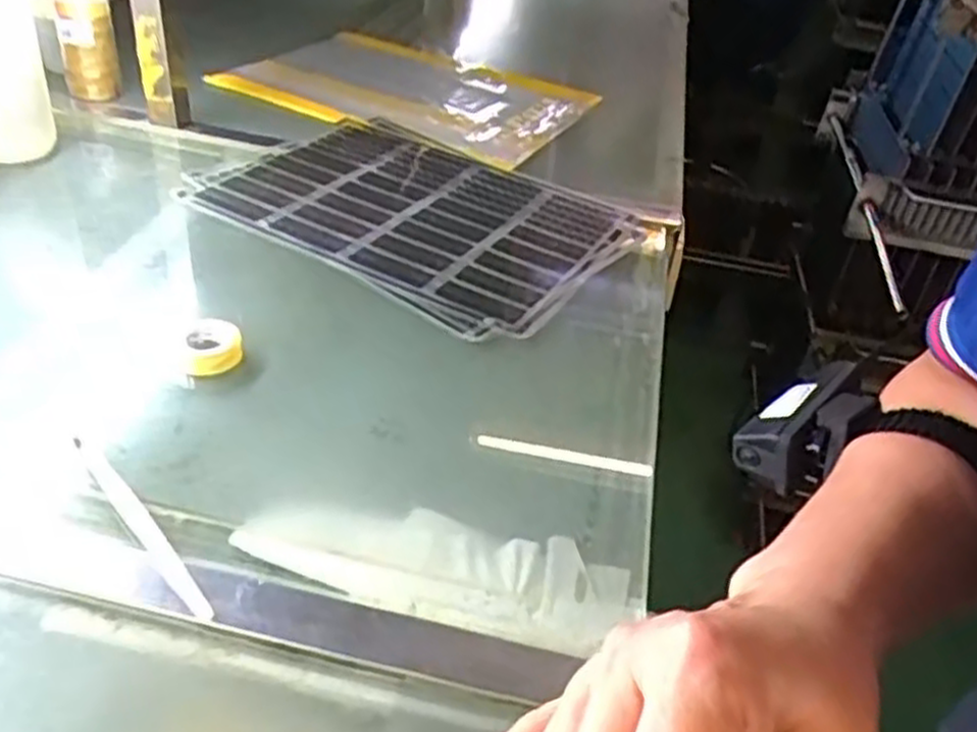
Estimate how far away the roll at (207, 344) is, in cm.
51.9
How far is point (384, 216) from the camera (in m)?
0.707
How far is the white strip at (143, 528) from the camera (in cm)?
40.8
